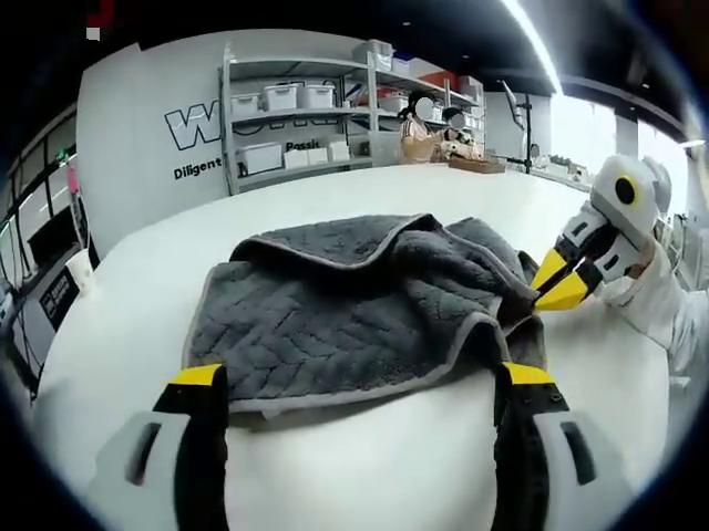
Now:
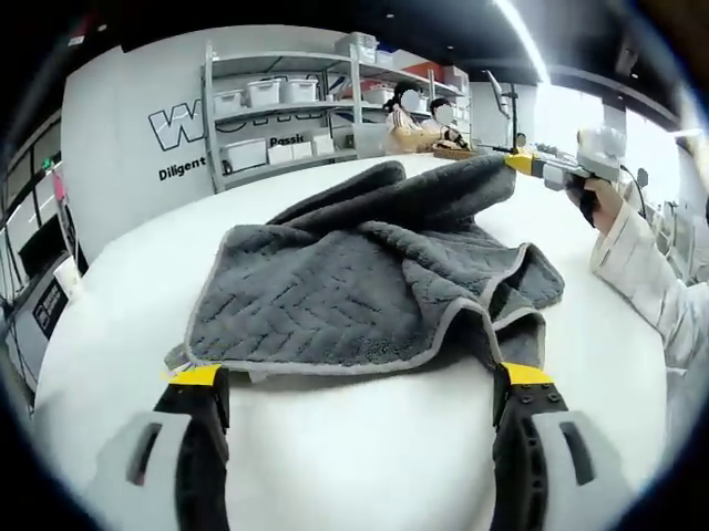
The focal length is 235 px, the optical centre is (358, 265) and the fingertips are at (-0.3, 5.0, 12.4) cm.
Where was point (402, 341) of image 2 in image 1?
[415, 358]
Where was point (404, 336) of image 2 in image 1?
[417, 354]
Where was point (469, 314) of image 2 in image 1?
[485, 327]
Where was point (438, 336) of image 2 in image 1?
[453, 352]
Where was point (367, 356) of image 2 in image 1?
[384, 378]
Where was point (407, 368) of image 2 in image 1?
[423, 385]
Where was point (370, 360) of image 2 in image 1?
[387, 381]
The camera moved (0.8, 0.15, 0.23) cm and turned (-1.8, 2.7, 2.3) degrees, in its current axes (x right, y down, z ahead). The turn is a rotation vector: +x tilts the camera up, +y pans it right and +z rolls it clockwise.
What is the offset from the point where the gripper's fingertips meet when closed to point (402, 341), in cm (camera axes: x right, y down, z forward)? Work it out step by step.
Match in image 1: (415, 358)
Lens distortion: small
With the camera's turn undone = (415, 358) rotated by (1.8, -2.7, -2.3) degrees = (406, 347)
Disparity in y = 347 − 341 = 6 px, too small to triangulate
Estimated depth ≈ 15.0 cm
Right of the camera ≈ 2.9 cm
Down from the camera ≈ 5.1 cm
Offset = (right, down, depth) − fingertips = (2.9, 5.1, 15.0) − (-0.3, 5.0, 12.4) = (3.2, 0.1, 2.6) cm
Would the fingertips close on that exact spot? no
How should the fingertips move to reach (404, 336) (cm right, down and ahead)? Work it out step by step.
Match in image 1: (417, 354)
Lens distortion: too large to triangulate
Estimated depth ≈ 15.2 cm
Right of the camera ≈ 3.1 cm
Down from the camera ≈ 4.8 cm
Offset = (right, down, depth) − fingertips = (3.1, 4.8, 15.2) − (-0.3, 5.0, 12.4) = (3.4, -0.2, 2.8) cm
Would the fingertips close on that exact spot? no
